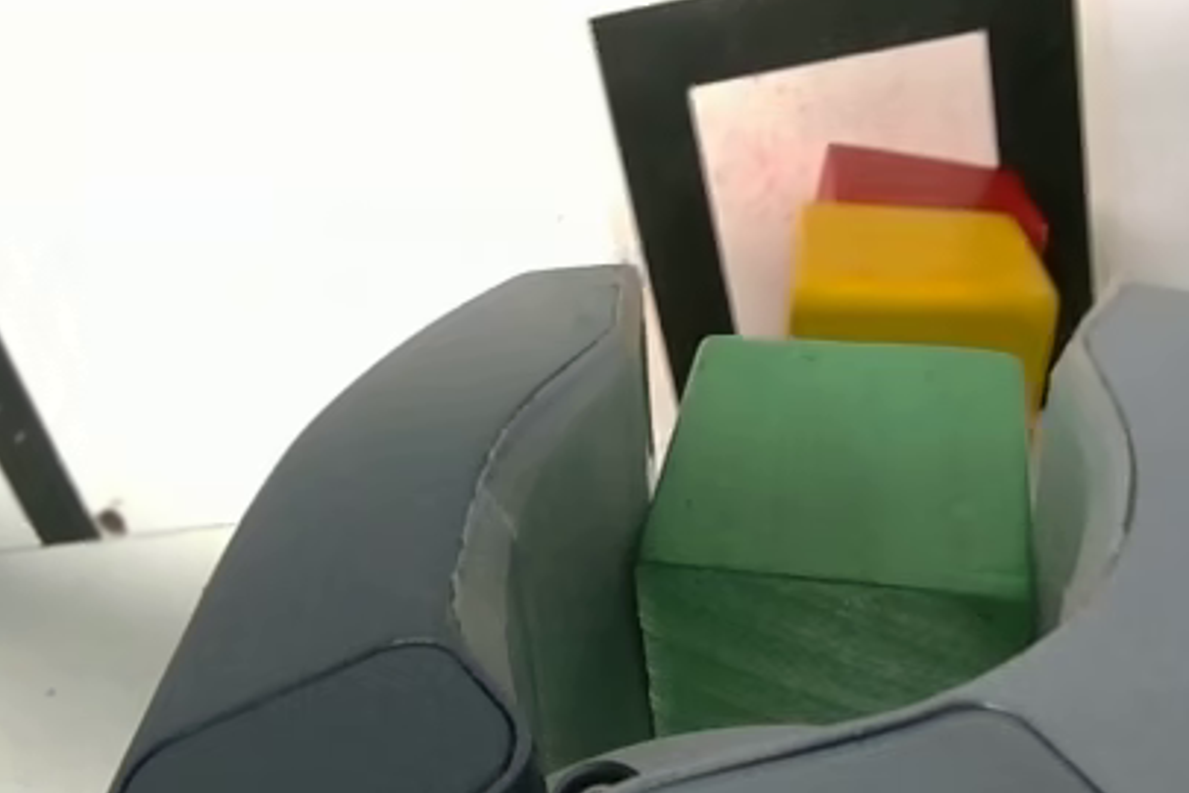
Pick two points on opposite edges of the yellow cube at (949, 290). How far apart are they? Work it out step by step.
Real size: about 4.2 cm
Endpoints: (800, 245), (1055, 323)
Apparent size = sqrt((1055 - 800)^2 + (323 - 245)^2) = 267 px
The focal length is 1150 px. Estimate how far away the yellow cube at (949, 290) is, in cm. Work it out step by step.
Depth = focal length * real size / apparent size = 1150 * 4.2 / 267 = 18.1 cm
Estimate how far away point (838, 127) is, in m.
0.243
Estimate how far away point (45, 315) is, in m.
0.289
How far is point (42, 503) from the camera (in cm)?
31.6
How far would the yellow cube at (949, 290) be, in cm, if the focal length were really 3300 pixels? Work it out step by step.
Depth = focal length * real size / apparent size = 3300 * 4.2 / 267 = 51.9 cm
